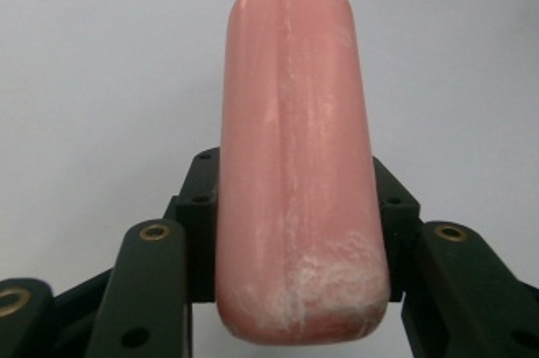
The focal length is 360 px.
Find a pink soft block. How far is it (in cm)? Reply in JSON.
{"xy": [304, 291], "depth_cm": 6.9}
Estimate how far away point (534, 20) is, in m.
0.25
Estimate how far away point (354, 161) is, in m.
0.08
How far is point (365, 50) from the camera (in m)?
0.23
